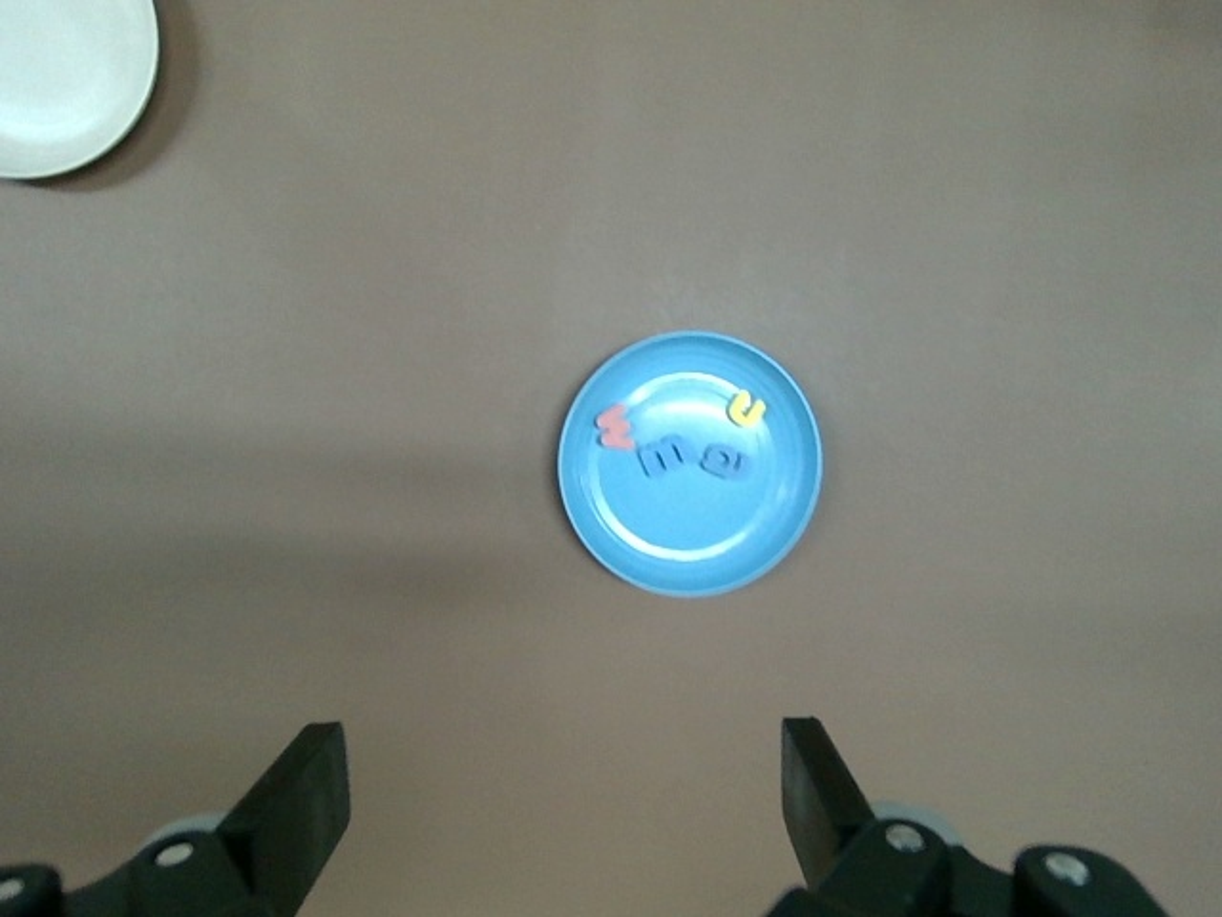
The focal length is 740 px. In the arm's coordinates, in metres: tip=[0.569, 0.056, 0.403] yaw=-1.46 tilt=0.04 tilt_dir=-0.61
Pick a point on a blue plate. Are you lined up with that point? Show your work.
Blue plate: at (690, 463)
Going straight down, the gripper lands at: (581, 497)
Gap right in the image ~ 0.083 m
Gap up in the image ~ 0.024 m
Image right, in the arm's axes = (cos(yaw), sin(yaw)) = (cos(-1.46), sin(-1.46)) = (0.111, -0.994)
Image up, in the arm's axes = (-sin(yaw), cos(yaw)) = (0.994, 0.111)
Move = gap right * image right + gap up * image up = 0.083 * (0.111, -0.994) + 0.024 * (0.994, 0.111) = (0.033, -0.080) m
New position = tip + move = (0.569, 0.056) + (0.033, -0.080) = (0.602, -0.024) m
Length of the move = sqrt(0.033**2 + (-0.080)**2) = 0.087 m
Lined up (within 0.02 m)? 0.087 >= 0.02, so no
